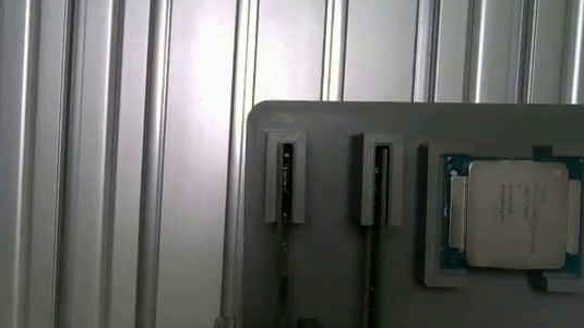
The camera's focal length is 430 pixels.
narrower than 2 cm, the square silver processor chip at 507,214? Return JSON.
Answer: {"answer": false}
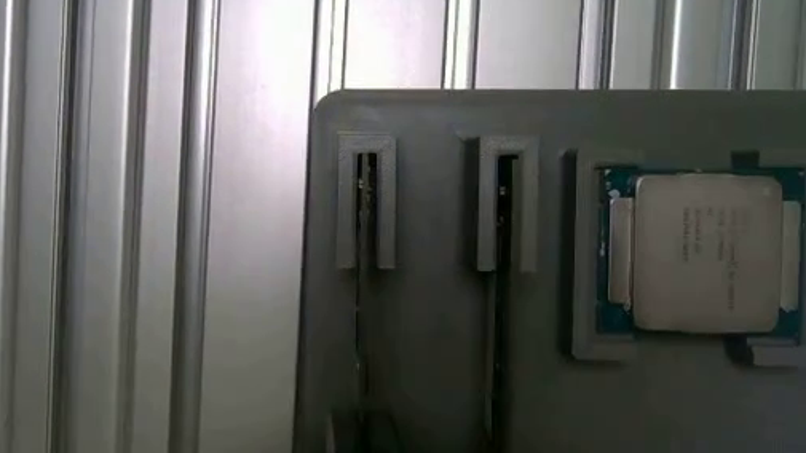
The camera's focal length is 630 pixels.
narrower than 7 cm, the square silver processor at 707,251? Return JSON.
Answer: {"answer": true}
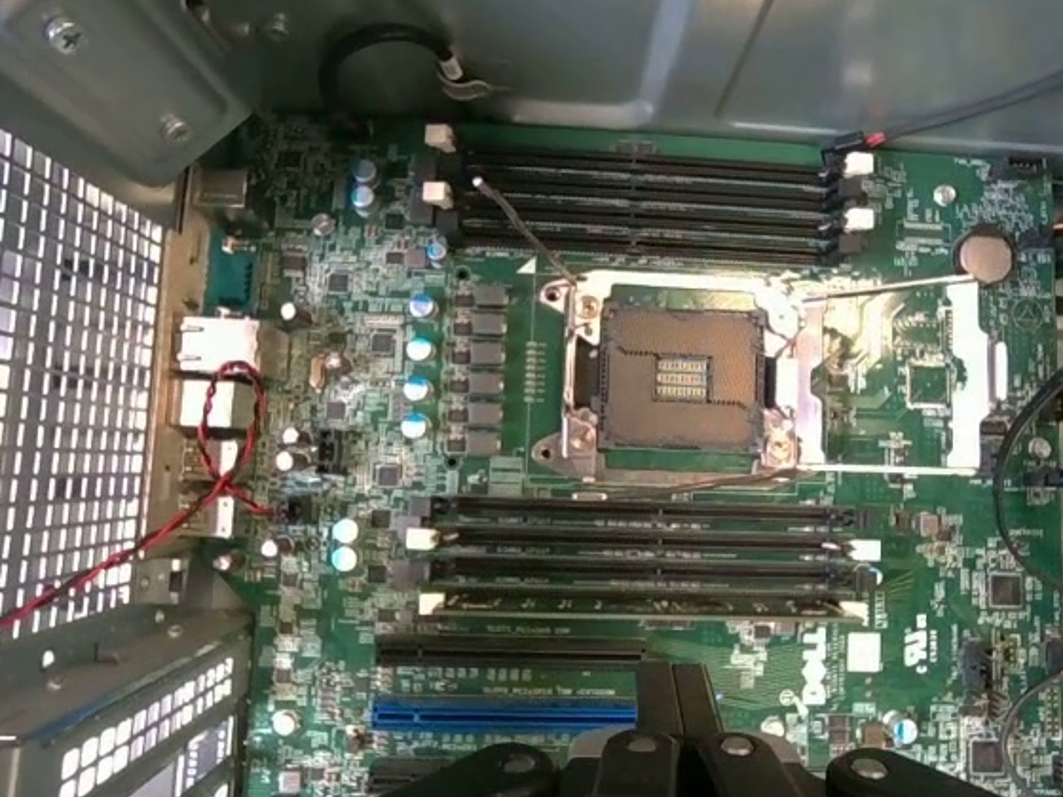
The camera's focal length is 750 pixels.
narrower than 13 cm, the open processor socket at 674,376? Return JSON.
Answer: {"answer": true}
